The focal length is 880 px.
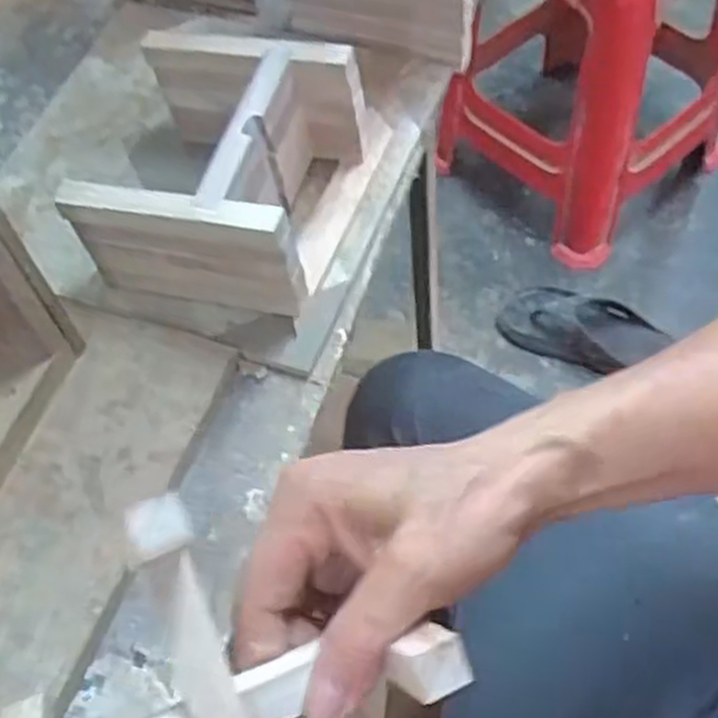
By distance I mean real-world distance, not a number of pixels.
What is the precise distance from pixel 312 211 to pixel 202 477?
20.5 centimetres

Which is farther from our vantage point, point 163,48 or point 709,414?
point 163,48

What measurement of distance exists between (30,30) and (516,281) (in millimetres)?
798

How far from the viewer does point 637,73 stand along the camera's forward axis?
3.703 ft

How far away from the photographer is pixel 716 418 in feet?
1.203

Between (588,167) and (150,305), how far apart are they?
2.687 feet

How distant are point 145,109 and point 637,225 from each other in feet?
3.012

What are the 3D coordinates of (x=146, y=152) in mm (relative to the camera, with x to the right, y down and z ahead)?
(-161, -155, 670)

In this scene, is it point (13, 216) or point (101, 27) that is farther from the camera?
point (101, 27)

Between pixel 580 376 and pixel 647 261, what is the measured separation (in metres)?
0.233

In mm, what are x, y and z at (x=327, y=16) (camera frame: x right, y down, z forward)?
(-26, -273, 717)

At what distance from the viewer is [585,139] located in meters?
1.201

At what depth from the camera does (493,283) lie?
4.433 feet

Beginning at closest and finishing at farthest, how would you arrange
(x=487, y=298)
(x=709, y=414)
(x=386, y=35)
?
(x=709, y=414), (x=386, y=35), (x=487, y=298)

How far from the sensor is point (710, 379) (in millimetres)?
371

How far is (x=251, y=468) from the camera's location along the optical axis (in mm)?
542

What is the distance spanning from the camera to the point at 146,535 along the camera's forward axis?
0.274 m

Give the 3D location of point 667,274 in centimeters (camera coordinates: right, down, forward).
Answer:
(46.6, -12.7, 134.7)

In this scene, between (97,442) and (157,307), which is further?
(157,307)

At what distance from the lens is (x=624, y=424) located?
1.180 ft

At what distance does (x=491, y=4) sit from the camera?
1.655 meters

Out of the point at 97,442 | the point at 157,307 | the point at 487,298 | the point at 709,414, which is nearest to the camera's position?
the point at 709,414

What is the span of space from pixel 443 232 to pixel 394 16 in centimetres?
73.1
